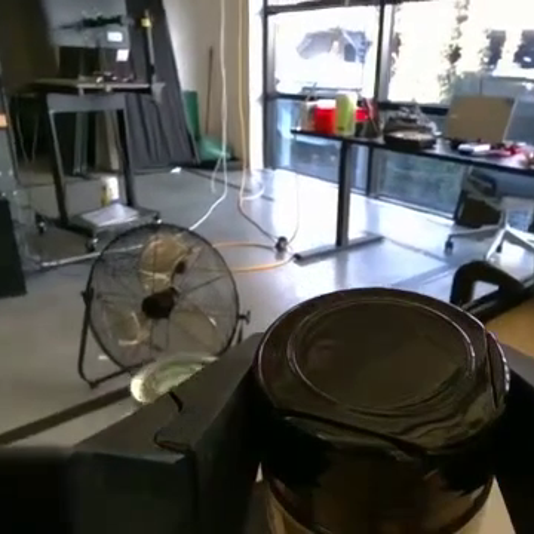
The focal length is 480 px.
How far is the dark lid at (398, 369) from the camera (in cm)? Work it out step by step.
Actual span ≈ 4.4 cm
Opposite edges: (258, 356), (504, 379)
Span in the image = √((504 − 258)² + (379 − 356)²) = 247 px
Distance from the camera = focal length × actual span ÷ span in the image = 480 × 4.4 ÷ 247 = 8.6 cm
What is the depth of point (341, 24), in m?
4.07
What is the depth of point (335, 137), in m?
2.49
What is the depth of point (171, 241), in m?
1.62
